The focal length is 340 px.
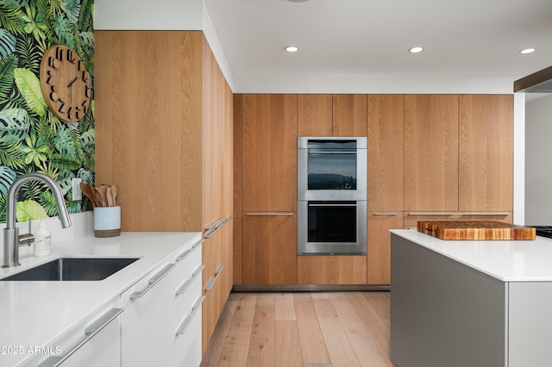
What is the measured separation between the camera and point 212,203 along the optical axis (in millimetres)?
2525

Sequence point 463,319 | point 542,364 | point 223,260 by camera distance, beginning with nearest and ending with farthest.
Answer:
point 542,364 → point 463,319 → point 223,260

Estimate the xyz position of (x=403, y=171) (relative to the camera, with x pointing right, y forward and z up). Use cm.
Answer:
(144, 386, 14)

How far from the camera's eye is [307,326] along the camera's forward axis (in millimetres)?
2988

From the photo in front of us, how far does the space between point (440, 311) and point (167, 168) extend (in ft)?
5.68

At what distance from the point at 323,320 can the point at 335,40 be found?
2482 millimetres

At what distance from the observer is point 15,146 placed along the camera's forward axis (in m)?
1.49

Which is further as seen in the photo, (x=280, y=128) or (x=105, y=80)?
(x=280, y=128)

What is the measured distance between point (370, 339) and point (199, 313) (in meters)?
1.44

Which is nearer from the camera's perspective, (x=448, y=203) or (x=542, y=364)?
(x=542, y=364)

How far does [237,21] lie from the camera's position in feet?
8.45

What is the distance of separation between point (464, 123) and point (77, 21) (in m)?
3.79

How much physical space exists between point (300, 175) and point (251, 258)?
3.59 feet

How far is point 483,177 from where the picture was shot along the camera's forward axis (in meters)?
3.87

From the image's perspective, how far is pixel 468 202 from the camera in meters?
3.87

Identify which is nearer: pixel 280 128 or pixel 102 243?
pixel 102 243

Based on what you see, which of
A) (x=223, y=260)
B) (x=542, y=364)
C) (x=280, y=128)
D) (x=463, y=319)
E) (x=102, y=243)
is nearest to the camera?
(x=542, y=364)

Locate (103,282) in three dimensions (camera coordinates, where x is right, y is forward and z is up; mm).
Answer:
(-559, 1110, -321)

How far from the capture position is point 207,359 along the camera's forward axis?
7.86ft

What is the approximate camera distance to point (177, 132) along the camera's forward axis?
7.09ft

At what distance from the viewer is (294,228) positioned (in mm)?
3877

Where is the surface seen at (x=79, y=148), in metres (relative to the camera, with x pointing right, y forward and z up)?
(-1.14, 1.99, 0.20)

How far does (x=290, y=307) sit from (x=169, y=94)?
7.80 ft
